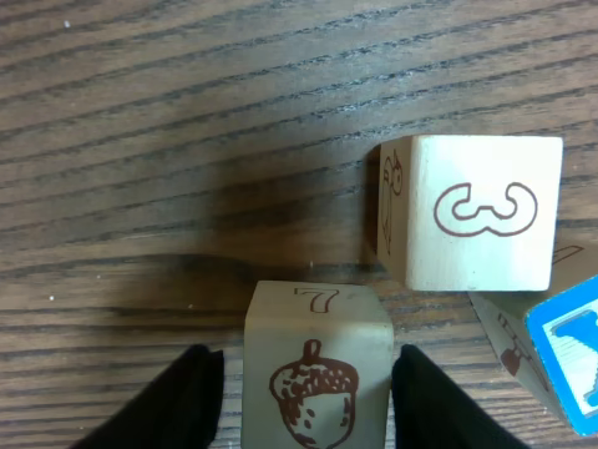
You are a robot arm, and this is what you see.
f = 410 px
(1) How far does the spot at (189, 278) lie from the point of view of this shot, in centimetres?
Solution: Approximately 10.9 centimetres.
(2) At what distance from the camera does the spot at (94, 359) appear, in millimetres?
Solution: The depth is 111 millimetres.
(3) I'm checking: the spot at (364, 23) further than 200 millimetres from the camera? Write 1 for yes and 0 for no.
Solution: 0
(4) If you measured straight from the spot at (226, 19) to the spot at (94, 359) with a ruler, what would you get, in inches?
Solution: That's roughly 3.8 inches.
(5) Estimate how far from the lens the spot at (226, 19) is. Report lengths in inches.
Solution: I'd estimate 3.9 inches.
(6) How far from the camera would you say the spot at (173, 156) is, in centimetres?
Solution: 10.4 centimetres from the camera.
